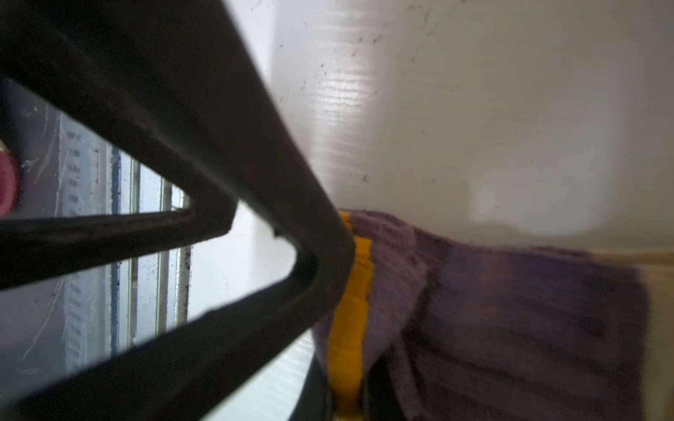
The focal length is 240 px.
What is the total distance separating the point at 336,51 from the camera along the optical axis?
0.10 metres

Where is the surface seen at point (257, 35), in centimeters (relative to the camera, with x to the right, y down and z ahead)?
(-4.2, -7.6, 11.3)

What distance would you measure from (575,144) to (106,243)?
5.53 inches

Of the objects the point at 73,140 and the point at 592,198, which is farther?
the point at 73,140

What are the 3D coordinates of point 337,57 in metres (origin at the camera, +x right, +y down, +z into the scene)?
(-0.003, -0.058, 0.099)

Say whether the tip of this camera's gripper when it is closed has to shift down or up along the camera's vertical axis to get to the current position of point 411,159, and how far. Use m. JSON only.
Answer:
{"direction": "up", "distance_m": 0.067}

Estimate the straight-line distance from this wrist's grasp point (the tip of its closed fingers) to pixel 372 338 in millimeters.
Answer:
34

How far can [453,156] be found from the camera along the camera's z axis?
3.42 inches

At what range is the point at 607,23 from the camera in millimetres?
70

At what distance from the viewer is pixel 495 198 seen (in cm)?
8.3

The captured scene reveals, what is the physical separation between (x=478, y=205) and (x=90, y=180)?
239 mm

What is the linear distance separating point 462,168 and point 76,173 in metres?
0.25

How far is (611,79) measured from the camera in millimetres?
71

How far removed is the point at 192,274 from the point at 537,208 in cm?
17.2

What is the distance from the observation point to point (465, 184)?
3.39 inches

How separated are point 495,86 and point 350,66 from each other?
5.4 cm

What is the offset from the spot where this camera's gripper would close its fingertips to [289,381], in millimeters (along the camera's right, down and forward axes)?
(-28, 35, 28)

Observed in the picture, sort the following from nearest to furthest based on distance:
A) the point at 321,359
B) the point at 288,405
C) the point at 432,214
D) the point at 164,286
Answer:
the point at 321,359
the point at 432,214
the point at 288,405
the point at 164,286

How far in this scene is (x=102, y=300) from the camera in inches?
6.74

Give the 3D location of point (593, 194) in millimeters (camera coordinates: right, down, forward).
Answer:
(78, -3, 74)

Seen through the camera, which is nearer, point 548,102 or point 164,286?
point 548,102

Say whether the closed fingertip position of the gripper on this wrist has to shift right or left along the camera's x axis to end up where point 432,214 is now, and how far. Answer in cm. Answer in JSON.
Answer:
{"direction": "right", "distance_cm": 3.5}

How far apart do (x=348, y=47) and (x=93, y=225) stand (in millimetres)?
101

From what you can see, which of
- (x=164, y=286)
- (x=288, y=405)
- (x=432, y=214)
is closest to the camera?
(x=432, y=214)

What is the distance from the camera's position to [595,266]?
68 millimetres

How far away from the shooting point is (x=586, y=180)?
0.07 metres

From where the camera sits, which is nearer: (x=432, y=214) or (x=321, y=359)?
(x=321, y=359)
